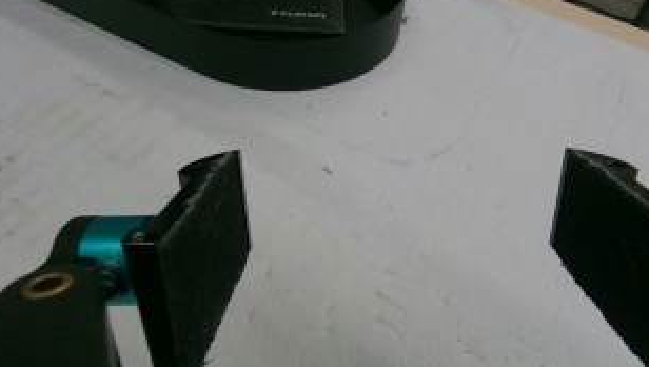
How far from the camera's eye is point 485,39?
0.294 metres

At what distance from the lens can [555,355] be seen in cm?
15.7

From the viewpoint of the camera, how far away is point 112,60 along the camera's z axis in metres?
0.260

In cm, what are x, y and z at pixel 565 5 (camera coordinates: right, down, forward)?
(18.3, -13.5, 33.6)

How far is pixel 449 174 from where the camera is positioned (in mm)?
214

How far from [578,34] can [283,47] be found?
21.2 centimetres

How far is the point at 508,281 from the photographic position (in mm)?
176

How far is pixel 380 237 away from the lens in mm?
189

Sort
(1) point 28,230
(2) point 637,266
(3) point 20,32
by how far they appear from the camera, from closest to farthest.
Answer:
(2) point 637,266 < (1) point 28,230 < (3) point 20,32

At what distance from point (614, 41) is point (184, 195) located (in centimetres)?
32.8

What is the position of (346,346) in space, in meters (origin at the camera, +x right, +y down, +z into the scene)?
(0.008, 0.057, 0.157)

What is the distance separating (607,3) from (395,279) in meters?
1.982

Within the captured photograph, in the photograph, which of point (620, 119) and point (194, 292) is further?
point (620, 119)

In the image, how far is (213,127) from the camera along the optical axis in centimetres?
22.8

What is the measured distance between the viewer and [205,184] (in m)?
0.091

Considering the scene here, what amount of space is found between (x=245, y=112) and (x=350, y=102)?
0.055 meters

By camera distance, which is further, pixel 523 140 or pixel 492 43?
pixel 492 43

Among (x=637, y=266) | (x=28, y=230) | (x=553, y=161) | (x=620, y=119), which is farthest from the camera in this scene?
(x=620, y=119)

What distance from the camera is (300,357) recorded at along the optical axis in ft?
0.508

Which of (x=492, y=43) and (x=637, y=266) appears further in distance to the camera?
(x=492, y=43)

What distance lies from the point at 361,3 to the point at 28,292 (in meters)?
0.285

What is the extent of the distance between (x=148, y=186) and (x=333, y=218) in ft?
0.263

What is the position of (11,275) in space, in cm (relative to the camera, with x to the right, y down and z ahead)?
(-11.2, 3.3, 17.3)
